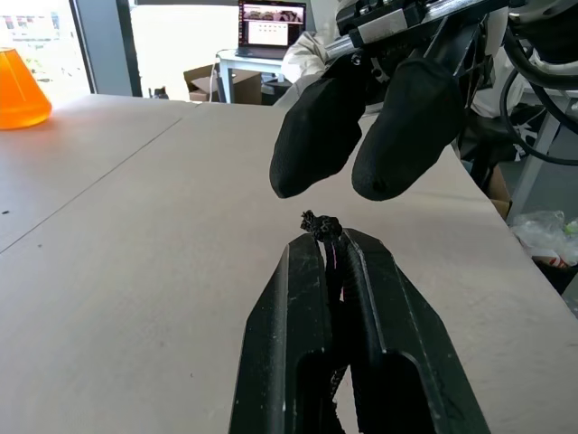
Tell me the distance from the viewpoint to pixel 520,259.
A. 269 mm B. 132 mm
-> A. 269 mm
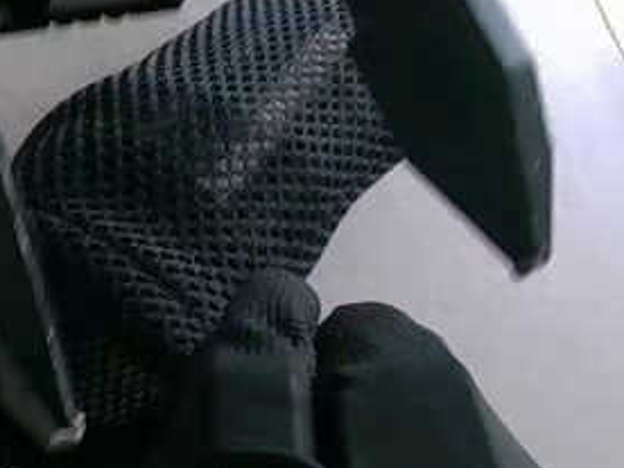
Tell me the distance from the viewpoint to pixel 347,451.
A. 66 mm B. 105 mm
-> A. 66 mm
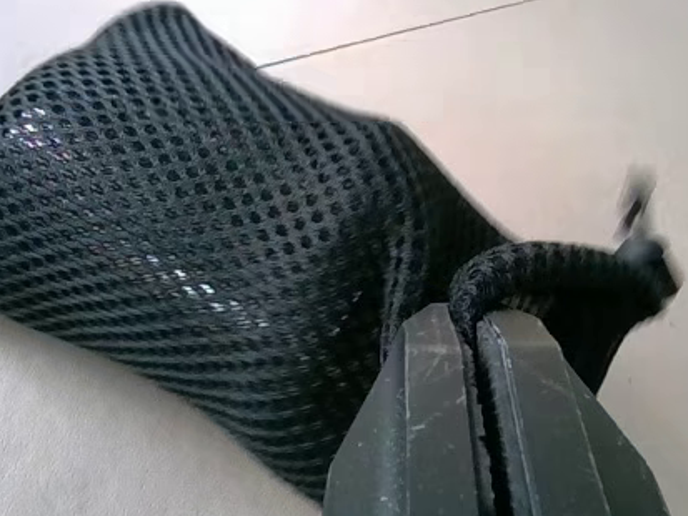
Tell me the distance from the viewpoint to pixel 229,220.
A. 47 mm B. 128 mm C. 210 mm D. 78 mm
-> B. 128 mm
